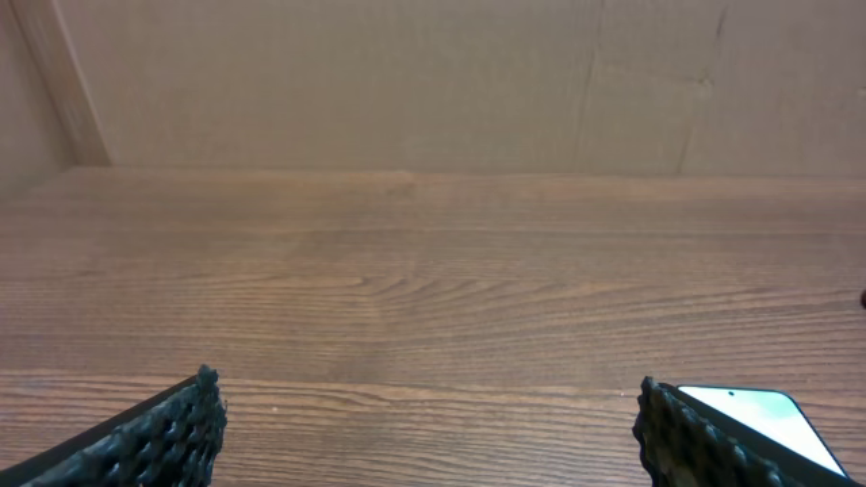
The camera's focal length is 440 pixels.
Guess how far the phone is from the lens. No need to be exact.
274mm
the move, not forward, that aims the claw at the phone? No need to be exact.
right by 209mm; down by 143mm
